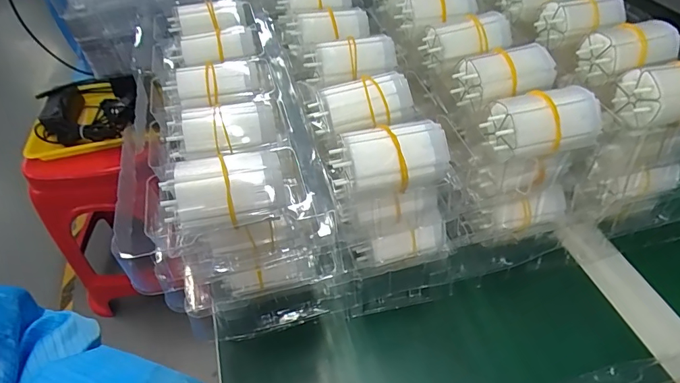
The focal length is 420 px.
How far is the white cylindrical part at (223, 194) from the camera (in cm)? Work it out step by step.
Endpoints: (160, 201), (284, 186)
True span ≈ 6.6 cm
Span in pixels = √((284 - 160)² + (201 - 186)²) = 125 px
Distance from the camera = focal length × true span / span in pixels = 420 × 6.6 / 125 = 22.2 cm
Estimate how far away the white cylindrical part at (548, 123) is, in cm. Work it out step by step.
Endpoints: (480, 133), (600, 109)
True span ≈ 7.4 cm
Span in pixels = √((600 - 480)² + (133 - 109)²) = 122 px
Distance from the camera = focal length × true span / span in pixels = 420 × 7.4 / 122 = 25.5 cm
